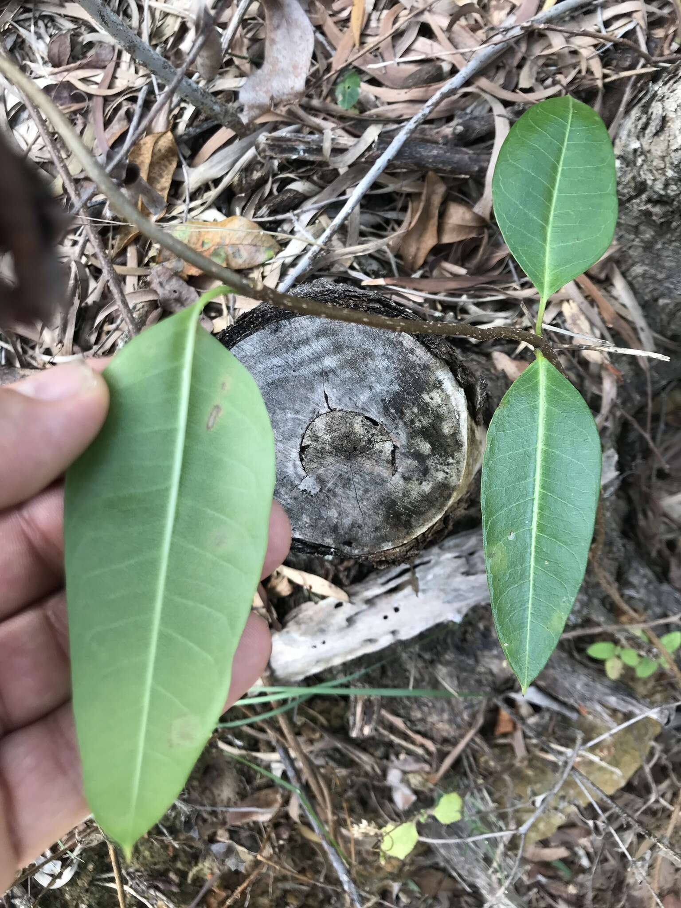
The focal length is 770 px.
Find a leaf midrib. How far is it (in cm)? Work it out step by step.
Pixel: (164, 557)
Endpoints: (128, 836), (193, 313)
Size in the image = sqrt((193 - 128)^2 + (836 - 313)^2) = 527 px
Actual size ≈ 13.6 cm
Depth = focal length * actual size / size in the image = 770 * 13.6 / 527 = 19.9 cm
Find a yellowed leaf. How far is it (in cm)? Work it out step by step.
Pixel: (150, 172)
Endpoints: (117, 254), (168, 130)
Size in the image = sqrt((168 - 117)^2 + (254 - 130)^2) = 134 px
Actual size ≈ 6.3 cm
Depth = focal length * actual size / size in the image = 770 * 6.3 / 134 = 36.2 cm
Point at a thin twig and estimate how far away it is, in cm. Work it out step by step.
Pixel: (87, 225)
Endpoints: (24, 92), (136, 332)
Size in the image = sqrt((136 - 24)^2 + (332 - 92)^2) = 265 px
Actual size ≈ 10.5 cm
Depth = focal length * actual size / size in the image = 770 * 10.5 / 265 = 30.5 cm
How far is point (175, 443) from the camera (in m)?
0.200
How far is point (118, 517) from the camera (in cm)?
19.9
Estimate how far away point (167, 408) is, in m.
0.200
